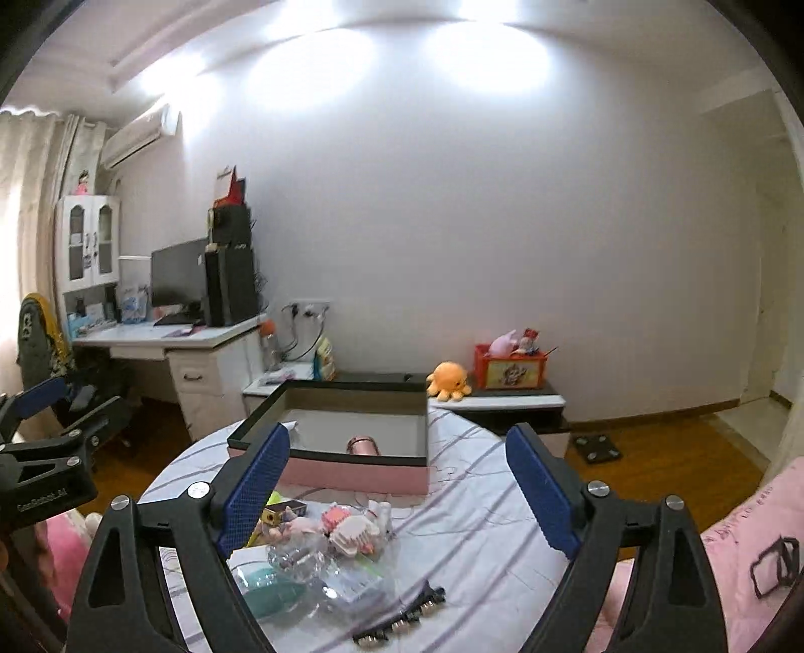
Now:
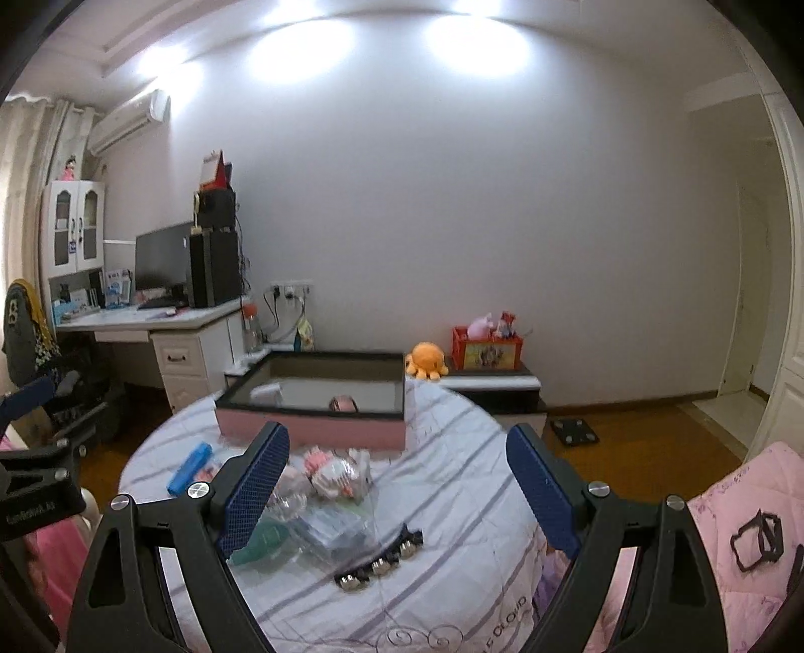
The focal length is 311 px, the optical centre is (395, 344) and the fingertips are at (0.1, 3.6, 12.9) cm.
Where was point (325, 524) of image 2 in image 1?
[343, 584]
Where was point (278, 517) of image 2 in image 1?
[294, 578]
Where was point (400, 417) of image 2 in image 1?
[422, 460]
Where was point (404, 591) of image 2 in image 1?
[423, 650]
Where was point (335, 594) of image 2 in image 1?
[352, 651]
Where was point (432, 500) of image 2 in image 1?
[456, 553]
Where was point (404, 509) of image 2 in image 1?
[426, 563]
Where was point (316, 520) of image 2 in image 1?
[334, 580]
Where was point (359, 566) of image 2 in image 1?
[378, 625]
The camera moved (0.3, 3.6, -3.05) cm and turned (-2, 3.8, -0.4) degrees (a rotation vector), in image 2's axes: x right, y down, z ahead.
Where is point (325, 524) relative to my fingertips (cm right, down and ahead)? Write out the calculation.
Match in image 1: (343, 584)
Lens distortion: too large to triangulate
Estimated depth: about 23.3 cm
Right of the camera: about -6.1 cm
Down from the camera: about 15.7 cm
From the fingertips = (right, down, depth) - fingertips = (-6.1, 15.7, 23.3) - (0.1, 3.6, 12.9) = (-6.2, 12.1, 10.4) cm
Between the fingers? no
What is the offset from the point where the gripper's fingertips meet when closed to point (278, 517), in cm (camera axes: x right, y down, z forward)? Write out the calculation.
Match in image 1: (294, 578)
Lens distortion: too large to triangulate
Estimated depth: about 22.2 cm
Right of the camera: about -10.0 cm
Down from the camera: about 14.9 cm
From the fingertips = (right, down, depth) - fingertips = (-10.0, 14.9, 22.2) - (0.1, 3.6, 12.9) = (-10.1, 11.3, 9.3) cm
Between the fingers? no
